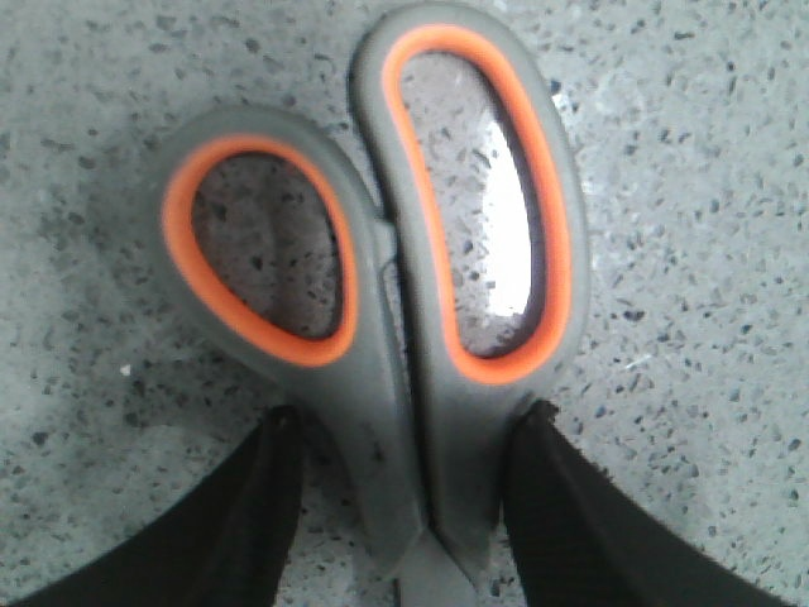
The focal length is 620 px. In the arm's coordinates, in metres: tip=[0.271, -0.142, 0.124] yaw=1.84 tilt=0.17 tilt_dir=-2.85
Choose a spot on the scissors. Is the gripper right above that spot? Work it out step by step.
Scissors: pixel (456, 445)
Spot straight below the gripper: (403, 455)
Offset right in the image ≈ 0.009 m
Offset up in the image ≈ 0.004 m
Image right, in the arm's axes = (cos(yaw), sin(yaw)) = (cos(1.84), sin(1.84)) = (-0.266, 0.964)
Image up, in the arm's axes = (-sin(yaw), cos(yaw)) = (-0.964, -0.266)
Move = offset right · image right + offset up · image up = 0.009 · (-0.266, 0.964) + 0.004 · (-0.964, -0.266) = (-0.006, 0.008) m
Goal = tip + move = (0.271, -0.142) + (-0.006, 0.008) = (0.265, -0.134) m
Length of the move = √((-0.006)² + 0.008²) = 0.010 m
Lined up (within 0.02 m)? 0.010 < 0.02, so yes
